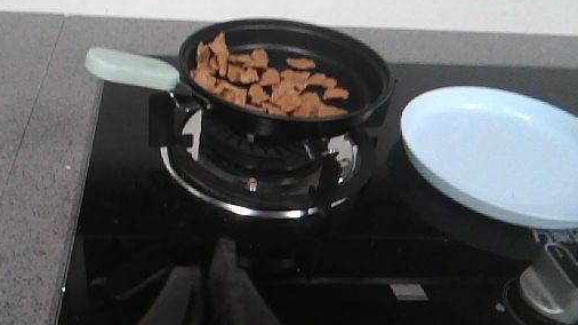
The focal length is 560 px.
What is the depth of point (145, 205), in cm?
42.4
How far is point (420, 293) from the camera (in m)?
0.38
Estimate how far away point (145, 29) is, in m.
0.67
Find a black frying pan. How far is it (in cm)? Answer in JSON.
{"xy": [288, 81], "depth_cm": 43.5}
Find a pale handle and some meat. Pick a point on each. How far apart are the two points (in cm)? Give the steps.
Pale handle: pixel (129, 66), depth: about 35.6 cm
Meat: pixel (264, 79), depth: about 44.5 cm
Gap across the image: about 9.4 cm
Depth gap = 44.5 - 35.6 = 8.9 cm
Distance = sqrt(gap across the image^2 + depth gap^2) = sqrt(9.4^2 + 8.9^2) = 12.9 cm
